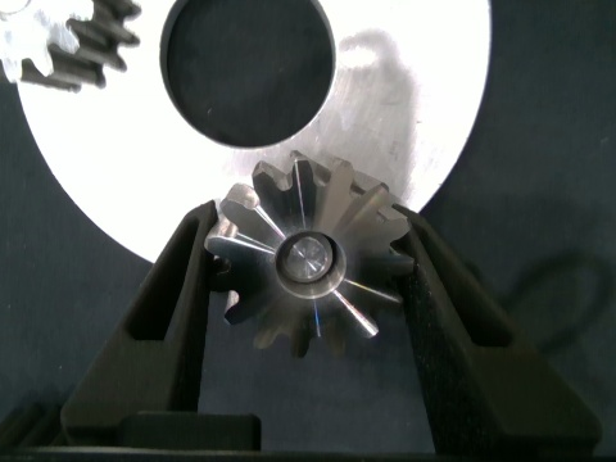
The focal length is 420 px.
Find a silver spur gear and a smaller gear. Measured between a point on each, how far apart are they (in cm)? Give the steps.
Silver spur gear: pixel (306, 231), depth ≈ 9.7 cm
Smaller gear: pixel (63, 34), depth ≈ 10.3 cm
Difference across the image ≈ 7.7 cm
Depth difference = 10.3 - 9.7 = 0.6 cm
Total distance = sqrt(difference across the image^2 + depth difference^2) = sqrt(7.7^2 + 0.6^2) = 7.7 cm
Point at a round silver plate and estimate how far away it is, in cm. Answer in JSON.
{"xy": [140, 167], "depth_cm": 13.1}
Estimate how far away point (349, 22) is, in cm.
12.1
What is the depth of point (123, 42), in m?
0.123
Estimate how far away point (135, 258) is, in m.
0.142
